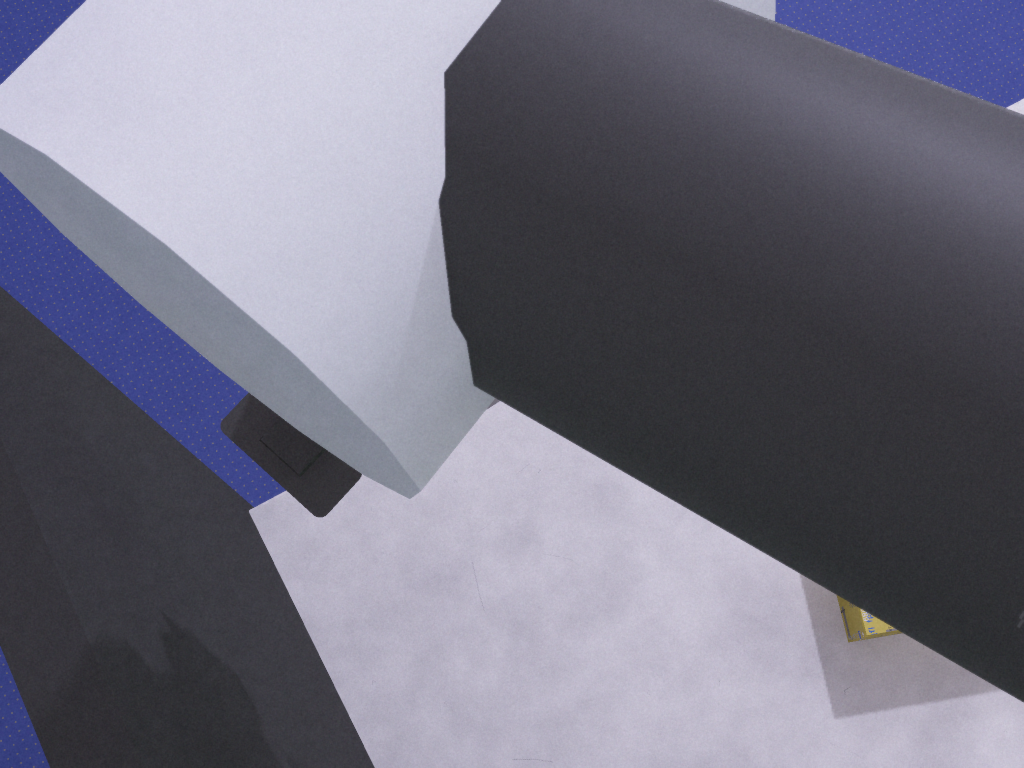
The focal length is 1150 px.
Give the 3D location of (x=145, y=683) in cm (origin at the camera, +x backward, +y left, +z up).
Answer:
(-31.8, 10.2, -8.3)

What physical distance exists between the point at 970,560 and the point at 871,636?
557 mm

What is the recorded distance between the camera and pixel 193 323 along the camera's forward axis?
21.1cm

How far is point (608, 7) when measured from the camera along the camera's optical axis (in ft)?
0.555

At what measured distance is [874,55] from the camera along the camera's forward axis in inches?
59.89

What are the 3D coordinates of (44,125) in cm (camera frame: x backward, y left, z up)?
(-16.2, 6.6, 3.7)

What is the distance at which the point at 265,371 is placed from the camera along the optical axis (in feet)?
0.652

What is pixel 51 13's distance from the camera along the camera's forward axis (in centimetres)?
155.6

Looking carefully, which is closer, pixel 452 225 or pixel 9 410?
pixel 452 225

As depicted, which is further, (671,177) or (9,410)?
(9,410)

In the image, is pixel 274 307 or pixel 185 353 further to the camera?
pixel 185 353

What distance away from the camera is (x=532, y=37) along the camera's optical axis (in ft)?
0.549

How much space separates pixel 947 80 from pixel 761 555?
3.391 feet

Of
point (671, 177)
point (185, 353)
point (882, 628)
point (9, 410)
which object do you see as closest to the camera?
point (671, 177)

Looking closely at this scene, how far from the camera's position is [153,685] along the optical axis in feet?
1.063

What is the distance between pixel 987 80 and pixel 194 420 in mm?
1109

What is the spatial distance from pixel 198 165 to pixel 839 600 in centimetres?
61.3

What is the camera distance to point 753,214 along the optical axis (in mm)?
148

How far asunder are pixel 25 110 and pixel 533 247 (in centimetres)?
7.7

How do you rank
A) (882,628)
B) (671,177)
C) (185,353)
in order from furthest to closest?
(185,353)
(882,628)
(671,177)

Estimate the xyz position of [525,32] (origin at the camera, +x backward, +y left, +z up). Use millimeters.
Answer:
(-168, -2, 51)

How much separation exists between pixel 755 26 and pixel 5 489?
0.229 metres

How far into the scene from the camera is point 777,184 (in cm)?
14.9
